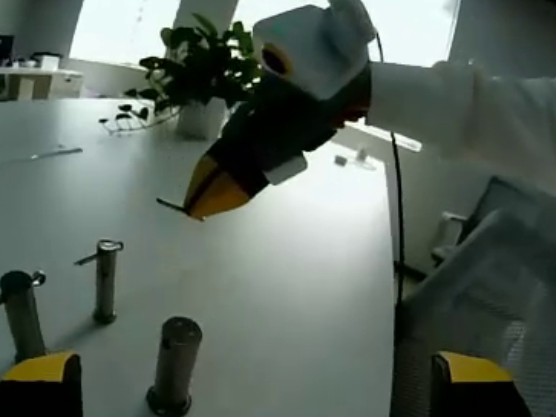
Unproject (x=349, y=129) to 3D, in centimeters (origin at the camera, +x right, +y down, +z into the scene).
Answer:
(54.3, -58.8, 234.0)

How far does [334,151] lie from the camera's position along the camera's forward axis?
5.310 ft

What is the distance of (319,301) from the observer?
0.32 meters

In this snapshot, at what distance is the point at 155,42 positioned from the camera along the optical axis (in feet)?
9.17

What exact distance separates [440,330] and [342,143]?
87.06 inches

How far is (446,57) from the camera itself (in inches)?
77.22

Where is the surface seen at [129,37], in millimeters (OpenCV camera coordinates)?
(-1559, -1870, 2890)

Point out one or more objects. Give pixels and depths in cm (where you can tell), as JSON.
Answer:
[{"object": "fat pin", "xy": [173, 365], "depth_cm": 13.7}, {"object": "small pin", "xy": [106, 281], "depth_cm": 18.7}, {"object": "loose cotter pin", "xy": [173, 209]}]

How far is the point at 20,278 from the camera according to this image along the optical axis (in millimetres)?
123

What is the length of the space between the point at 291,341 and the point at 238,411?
8.8 centimetres

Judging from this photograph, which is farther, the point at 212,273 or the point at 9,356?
the point at 212,273

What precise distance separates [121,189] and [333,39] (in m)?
0.35

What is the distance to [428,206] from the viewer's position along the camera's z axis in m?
2.26

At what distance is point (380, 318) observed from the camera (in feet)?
1.05

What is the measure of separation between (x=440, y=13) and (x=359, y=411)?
2.63 meters

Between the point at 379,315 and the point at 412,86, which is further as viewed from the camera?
the point at 379,315

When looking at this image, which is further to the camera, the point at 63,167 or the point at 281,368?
the point at 63,167

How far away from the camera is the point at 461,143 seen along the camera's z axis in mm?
243
